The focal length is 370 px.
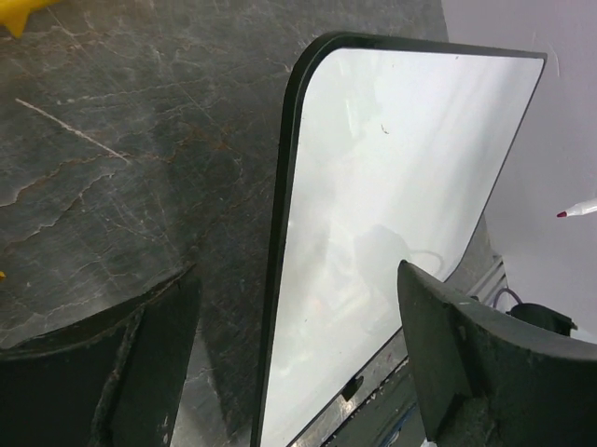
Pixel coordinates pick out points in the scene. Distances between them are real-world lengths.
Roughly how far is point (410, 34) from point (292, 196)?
0.58 metres

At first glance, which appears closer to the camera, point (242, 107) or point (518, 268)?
point (242, 107)

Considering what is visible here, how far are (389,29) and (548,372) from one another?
0.60 m

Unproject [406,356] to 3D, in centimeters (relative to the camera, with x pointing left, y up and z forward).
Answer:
(-13.4, -17.4, 48.0)

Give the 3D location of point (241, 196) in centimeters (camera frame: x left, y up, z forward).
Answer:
(5.4, 2.4, 31.6)

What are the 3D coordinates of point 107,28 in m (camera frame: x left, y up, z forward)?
(0.135, 0.135, 0.249)

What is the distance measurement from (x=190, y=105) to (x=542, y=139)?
70.5 cm

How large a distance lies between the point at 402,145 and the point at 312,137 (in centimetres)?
8.5

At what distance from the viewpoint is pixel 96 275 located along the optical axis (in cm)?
22.8

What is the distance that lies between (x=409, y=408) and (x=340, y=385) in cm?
19.7

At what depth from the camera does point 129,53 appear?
0.847 feet

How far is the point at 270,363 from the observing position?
0.20 metres

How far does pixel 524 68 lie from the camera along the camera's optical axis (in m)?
0.34

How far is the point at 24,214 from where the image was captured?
0.20 meters

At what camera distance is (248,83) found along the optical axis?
0.34 m

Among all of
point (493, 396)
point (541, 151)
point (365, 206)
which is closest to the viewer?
point (493, 396)

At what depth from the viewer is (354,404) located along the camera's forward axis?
393mm

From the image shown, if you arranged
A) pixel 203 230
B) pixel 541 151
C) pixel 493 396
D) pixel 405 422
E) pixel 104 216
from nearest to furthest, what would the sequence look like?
pixel 493 396, pixel 104 216, pixel 203 230, pixel 405 422, pixel 541 151

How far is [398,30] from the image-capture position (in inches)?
22.64

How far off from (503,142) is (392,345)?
274 mm

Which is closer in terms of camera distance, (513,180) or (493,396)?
(493,396)

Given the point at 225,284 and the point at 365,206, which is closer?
the point at 365,206

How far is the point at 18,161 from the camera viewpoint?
0.674 feet
